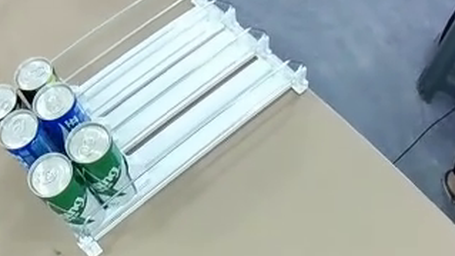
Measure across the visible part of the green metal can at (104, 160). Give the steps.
Physical size: about 5.0 cm
Edges: (82, 174), (120, 151)
Size in pixels = sqrt((120 - 82)^2 + (174 - 151)^2) = 44 px
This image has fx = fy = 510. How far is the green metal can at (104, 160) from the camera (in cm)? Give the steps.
Depth = focal length * physical size / size in pixels = 510 * 5.0 / 44 = 58.0 cm
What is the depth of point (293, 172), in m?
0.665
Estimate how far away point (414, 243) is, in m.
0.613
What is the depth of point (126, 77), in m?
0.740
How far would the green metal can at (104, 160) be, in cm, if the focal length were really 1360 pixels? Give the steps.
Depth = focal length * physical size / size in pixels = 1360 * 5.0 / 44 = 154.5 cm
